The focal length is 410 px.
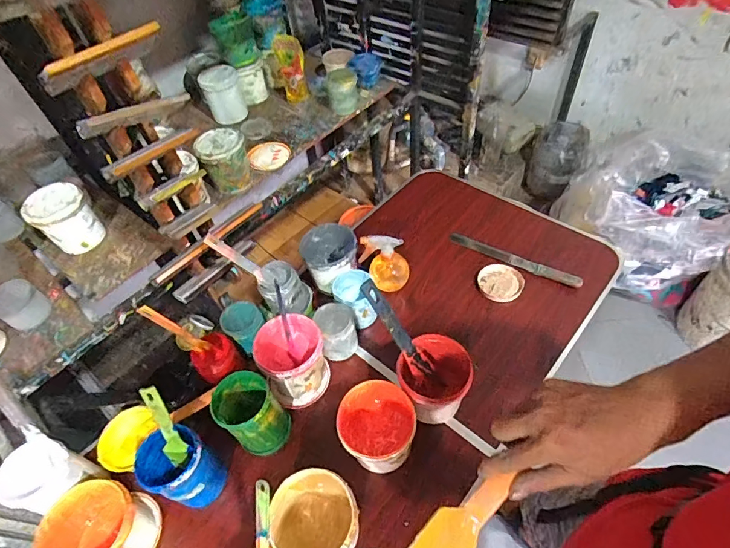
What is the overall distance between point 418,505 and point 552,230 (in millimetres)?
708

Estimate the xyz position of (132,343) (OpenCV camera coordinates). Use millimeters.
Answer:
(-936, 279, 1663)

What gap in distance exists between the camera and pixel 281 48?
125.5 cm

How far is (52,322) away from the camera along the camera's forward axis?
0.896 meters

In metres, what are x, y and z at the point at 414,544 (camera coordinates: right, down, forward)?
(0.048, 0.261, 0.399)

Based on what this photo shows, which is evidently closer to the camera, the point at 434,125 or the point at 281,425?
the point at 281,425

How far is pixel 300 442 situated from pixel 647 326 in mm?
1500

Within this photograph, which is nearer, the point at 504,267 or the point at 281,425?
the point at 281,425

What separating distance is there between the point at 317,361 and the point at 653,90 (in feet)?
5.710

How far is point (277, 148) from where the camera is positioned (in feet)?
3.963

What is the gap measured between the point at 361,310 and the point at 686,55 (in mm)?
1590

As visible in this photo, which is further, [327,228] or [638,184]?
[638,184]

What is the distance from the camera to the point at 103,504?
26.37 inches

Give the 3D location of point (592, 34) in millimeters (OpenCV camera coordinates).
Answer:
(942, -990, 1711)

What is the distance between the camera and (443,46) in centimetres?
121.4

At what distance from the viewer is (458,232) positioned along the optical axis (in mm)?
1056

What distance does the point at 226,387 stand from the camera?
73.2 cm

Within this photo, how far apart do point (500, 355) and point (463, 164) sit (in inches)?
33.56

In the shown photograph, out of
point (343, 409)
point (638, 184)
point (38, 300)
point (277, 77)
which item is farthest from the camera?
point (638, 184)

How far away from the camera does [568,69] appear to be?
1.864 m

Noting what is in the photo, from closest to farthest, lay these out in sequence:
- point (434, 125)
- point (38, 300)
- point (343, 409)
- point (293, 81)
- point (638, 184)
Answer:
point (343, 409) < point (38, 300) < point (293, 81) < point (638, 184) < point (434, 125)

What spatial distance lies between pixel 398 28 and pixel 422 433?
3.895ft

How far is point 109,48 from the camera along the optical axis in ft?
1.842
